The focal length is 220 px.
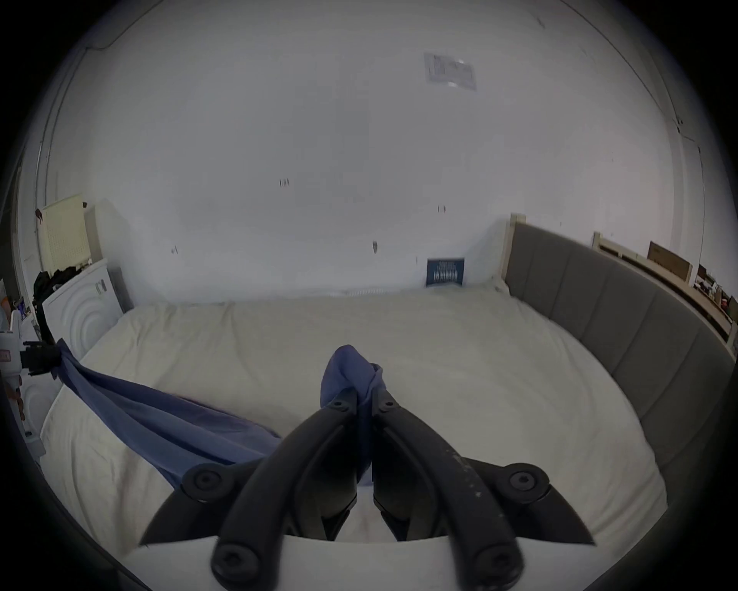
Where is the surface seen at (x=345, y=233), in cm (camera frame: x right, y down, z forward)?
(-9.2, -24.6, 82.9)

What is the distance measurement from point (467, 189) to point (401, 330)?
0.641m

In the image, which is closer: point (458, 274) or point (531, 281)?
point (531, 281)

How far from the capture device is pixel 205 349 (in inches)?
21.06

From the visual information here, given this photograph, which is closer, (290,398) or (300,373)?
(290,398)

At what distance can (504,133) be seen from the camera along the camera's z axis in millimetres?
656

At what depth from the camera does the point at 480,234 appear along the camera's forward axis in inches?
34.01

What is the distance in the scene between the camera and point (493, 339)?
55.1cm

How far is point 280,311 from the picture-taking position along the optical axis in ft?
2.464

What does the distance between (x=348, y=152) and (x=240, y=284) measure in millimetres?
719

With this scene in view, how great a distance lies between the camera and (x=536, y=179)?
74.4 centimetres

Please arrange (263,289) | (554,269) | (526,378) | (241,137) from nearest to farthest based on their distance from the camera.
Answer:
(526,378)
(554,269)
(241,137)
(263,289)

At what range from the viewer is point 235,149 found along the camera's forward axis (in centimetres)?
63.0

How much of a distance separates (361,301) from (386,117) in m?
0.716

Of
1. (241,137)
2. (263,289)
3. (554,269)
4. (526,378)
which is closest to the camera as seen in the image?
(526,378)

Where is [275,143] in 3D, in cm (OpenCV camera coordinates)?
(-35.8, -57.8, 64.7)

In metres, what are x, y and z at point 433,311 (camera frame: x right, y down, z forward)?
(0.218, 0.051, 0.721)

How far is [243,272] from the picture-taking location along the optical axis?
0.854m

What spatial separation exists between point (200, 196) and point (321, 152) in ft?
1.826

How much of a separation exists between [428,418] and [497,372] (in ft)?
0.700

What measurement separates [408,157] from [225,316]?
36.32 inches

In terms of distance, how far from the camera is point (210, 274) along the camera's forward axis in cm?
84.0

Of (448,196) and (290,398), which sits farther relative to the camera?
(448,196)
